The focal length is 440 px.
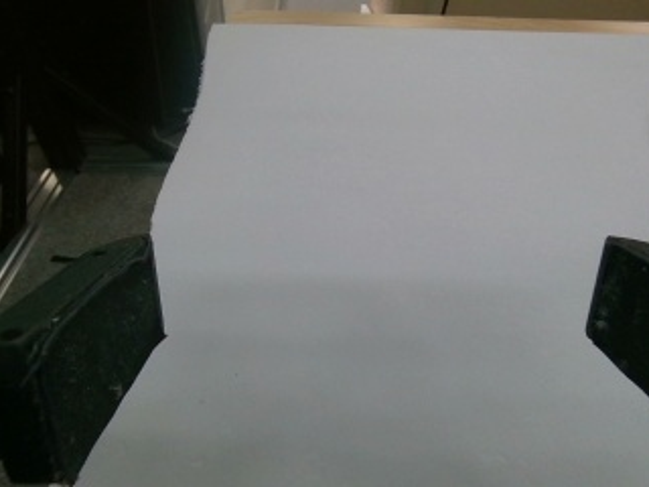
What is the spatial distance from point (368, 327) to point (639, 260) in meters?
0.090

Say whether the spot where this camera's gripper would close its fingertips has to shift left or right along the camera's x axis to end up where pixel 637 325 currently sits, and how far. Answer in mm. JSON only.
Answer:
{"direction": "right", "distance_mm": 48}

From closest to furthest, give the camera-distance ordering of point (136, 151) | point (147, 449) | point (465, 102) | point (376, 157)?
point (147, 449)
point (376, 157)
point (465, 102)
point (136, 151)

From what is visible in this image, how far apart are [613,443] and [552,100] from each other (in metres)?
0.217

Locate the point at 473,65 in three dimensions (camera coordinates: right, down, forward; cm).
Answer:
(10.4, -12.3, 30.4)

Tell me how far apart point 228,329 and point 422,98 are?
0.627 ft

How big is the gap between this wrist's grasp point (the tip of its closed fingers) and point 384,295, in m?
0.056

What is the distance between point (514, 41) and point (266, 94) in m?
0.204

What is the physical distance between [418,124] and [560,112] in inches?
3.64

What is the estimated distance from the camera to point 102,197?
1.305 metres

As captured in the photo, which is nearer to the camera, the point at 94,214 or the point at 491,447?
the point at 491,447

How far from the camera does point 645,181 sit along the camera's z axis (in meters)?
0.218

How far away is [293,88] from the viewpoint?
0.882 feet

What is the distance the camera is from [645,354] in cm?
7.9

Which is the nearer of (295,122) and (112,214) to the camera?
(295,122)

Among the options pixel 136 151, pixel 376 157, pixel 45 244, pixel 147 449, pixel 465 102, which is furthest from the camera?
pixel 136 151

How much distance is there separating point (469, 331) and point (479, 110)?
0.523 feet

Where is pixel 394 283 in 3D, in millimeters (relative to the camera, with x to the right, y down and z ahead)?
(27, 15, 168)

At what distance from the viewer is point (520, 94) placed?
0.913ft

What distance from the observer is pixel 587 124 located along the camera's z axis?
25.5cm

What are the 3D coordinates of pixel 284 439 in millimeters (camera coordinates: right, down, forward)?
(-12, 57, 129)

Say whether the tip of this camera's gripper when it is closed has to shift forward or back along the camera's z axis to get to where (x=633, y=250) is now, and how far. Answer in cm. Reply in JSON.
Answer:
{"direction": "back", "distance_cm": 2.9}

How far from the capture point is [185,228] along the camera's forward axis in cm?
18.3

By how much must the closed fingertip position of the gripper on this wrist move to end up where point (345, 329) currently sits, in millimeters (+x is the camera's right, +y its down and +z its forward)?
(-4, 28, 42)

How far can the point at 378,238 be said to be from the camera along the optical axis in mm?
184

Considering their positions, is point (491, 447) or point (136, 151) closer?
point (491, 447)

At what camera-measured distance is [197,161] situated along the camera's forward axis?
8.48 inches
